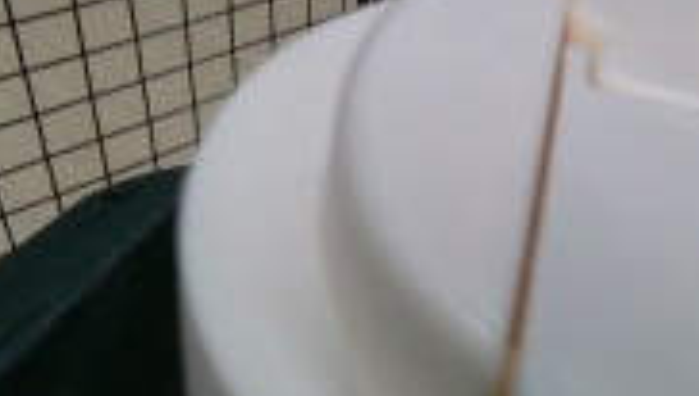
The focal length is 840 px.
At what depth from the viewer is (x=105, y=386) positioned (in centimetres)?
7.6

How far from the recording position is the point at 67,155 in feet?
1.125

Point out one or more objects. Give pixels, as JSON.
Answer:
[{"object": "white lid", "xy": [635, 267]}]

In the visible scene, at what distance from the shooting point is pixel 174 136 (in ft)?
1.165

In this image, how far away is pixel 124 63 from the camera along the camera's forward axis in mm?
391

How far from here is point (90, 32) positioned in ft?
1.328

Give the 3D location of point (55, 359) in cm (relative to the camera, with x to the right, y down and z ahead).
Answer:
(-2.2, 1.2, 7.0)

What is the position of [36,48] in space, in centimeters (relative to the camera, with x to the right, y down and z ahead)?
(-13.3, -6.7, 39.4)

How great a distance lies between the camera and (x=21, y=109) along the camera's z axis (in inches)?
14.23

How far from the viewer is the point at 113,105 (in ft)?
1.202

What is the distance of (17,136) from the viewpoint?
35.1 cm
